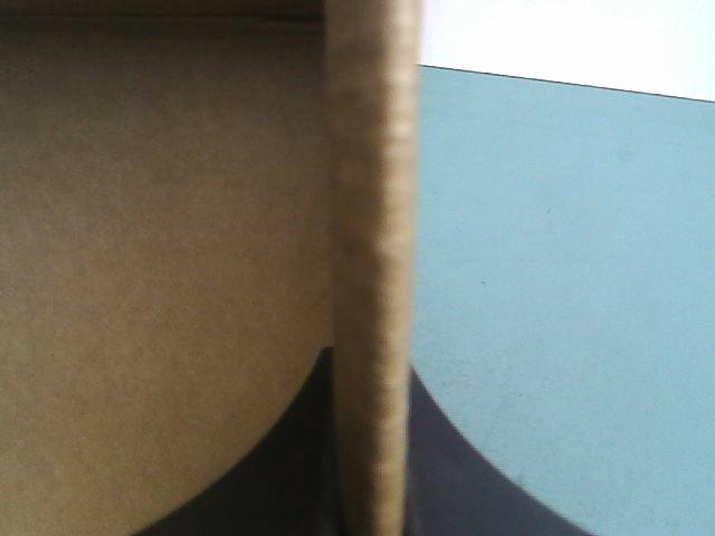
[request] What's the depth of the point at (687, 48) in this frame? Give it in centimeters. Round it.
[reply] 50
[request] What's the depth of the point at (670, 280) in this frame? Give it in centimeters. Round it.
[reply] 44
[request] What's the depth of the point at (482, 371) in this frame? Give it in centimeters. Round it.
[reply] 41
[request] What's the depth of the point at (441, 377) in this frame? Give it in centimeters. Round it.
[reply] 41
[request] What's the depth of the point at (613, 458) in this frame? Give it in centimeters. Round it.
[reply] 39
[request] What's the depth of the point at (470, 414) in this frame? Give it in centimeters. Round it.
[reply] 40
